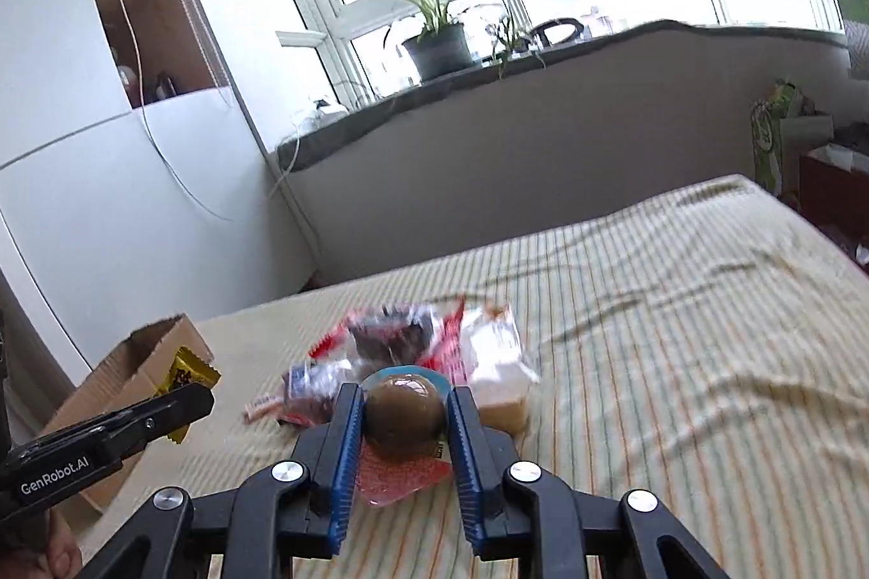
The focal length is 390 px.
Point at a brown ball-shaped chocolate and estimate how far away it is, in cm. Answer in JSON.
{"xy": [403, 416], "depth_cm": 10.6}
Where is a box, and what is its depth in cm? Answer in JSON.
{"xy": [104, 393], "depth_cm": 41.6}
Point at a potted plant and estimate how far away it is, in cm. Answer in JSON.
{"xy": [438, 50], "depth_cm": 71.7}
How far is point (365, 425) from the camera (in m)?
0.109
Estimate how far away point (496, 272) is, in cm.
36.0
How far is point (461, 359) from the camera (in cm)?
19.2
